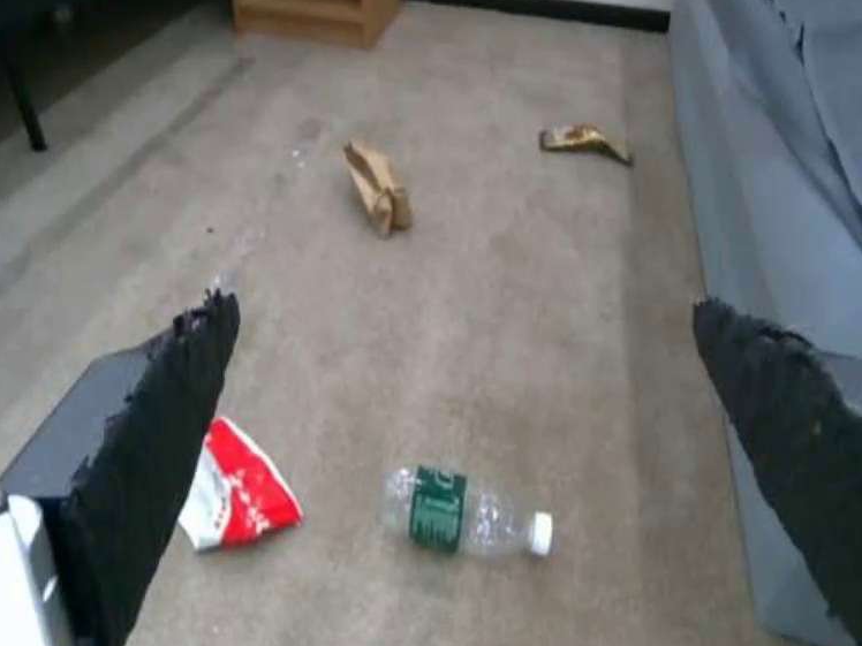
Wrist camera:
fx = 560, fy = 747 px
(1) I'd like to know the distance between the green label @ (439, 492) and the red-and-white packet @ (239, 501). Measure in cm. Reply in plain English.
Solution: It comes to 21.5 cm.
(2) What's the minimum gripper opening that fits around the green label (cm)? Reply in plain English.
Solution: That'd be about 5.3 cm.
